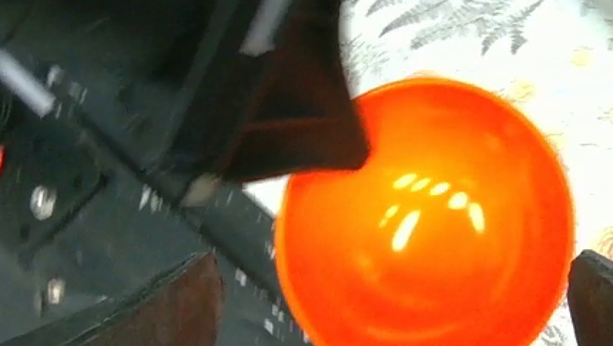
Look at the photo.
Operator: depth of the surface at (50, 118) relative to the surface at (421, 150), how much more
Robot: 16.4 centimeters
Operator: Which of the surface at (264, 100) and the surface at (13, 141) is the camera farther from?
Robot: The surface at (13, 141)
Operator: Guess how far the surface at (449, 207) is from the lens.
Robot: 24.7 centimeters
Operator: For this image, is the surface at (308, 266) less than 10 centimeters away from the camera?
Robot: No
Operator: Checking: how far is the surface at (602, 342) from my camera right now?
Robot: 11.7 centimeters
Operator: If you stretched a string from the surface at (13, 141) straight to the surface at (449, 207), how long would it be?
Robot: 29.0 centimeters
